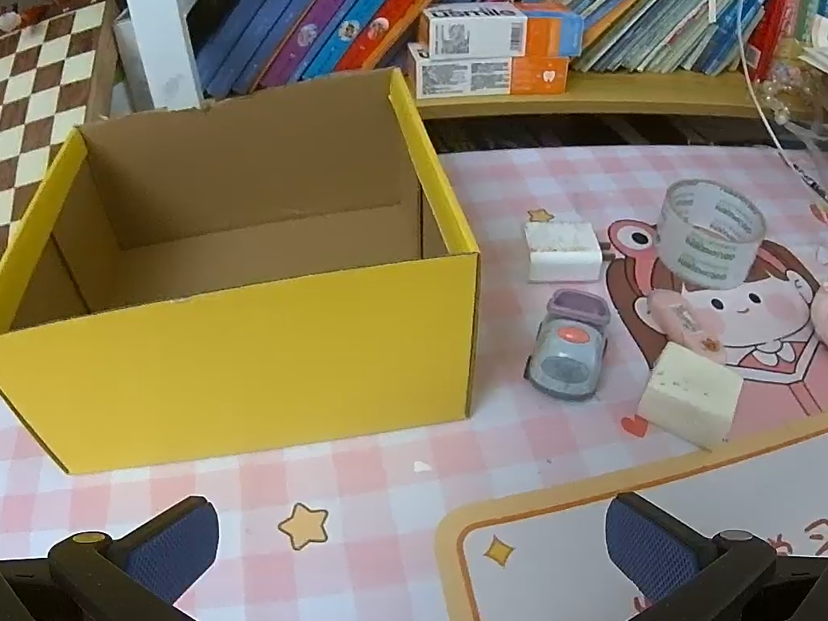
From this view, does the grey toy car appear narrower than 25 millimetres? Yes or no? no
I need the image direction: is the empty yellow cardboard box at column 221, row 356 up or down from the chessboard at column 21, row 141 in this shot? down
which way does the empty yellow cardboard box at column 221, row 356 need to move to get to the white sponge block at column 690, row 396? left or right? right
If you use the grey toy car as a reference, is the empty yellow cardboard box at column 221, row 356 on the left or the right in the photo? left
Using the white charger as the anchor, say whether the white sponge block at column 690, row 396 is right or left of it in the image. right
With respect to the camera, is the empty yellow cardboard box at column 221, row 356 moved farther or closer when it's brought to the white charger? farther
Quick one: in the image, is the white sponge block at column 690, row 396 right of the chessboard at column 21, row 141 or left of it? right
Along the camera's axes, how far is it from the empty yellow cardboard box at column 221, row 356 to the small pink case at column 685, row 320 in each of left/right, up/down and forward/back? (in millimetres) Positive means right and down and forward. 257, -23, 95
